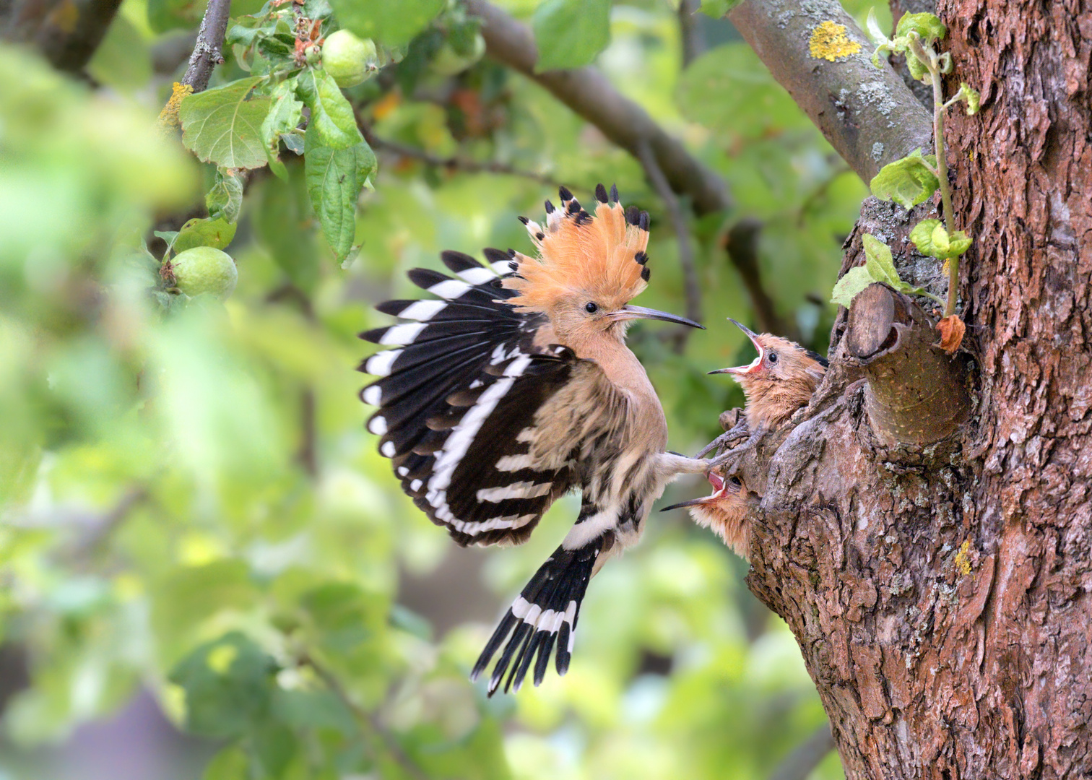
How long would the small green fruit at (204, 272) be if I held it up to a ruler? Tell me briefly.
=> 3.6 centimetres or so.
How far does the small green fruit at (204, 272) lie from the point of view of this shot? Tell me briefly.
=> 78.4 centimetres or so.
